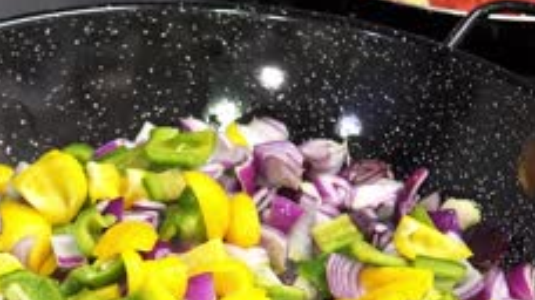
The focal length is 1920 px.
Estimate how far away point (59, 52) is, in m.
1.011
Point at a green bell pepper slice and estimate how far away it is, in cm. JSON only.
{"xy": [179, 148], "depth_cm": 97.2}
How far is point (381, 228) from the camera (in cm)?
95.3
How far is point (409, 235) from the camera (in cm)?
93.3
